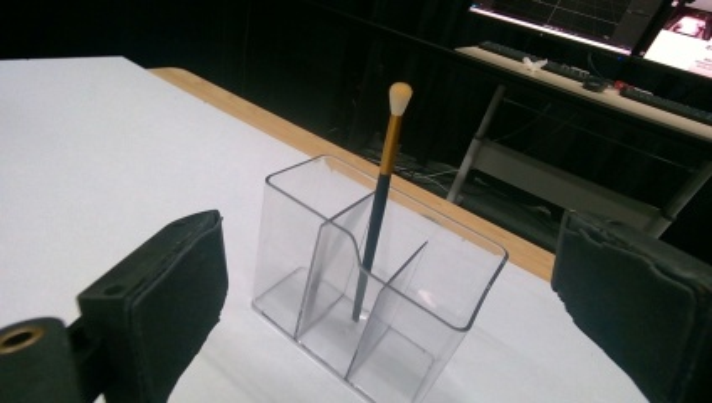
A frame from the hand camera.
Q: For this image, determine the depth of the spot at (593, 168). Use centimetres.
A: 155.7
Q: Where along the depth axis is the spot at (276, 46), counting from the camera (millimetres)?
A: 1473
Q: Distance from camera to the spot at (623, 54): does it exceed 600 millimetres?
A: Yes
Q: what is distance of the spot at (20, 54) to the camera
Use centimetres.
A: 102.6
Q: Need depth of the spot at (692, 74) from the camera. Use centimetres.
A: 123.1
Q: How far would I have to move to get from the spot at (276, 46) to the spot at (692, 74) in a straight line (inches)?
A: 58.9
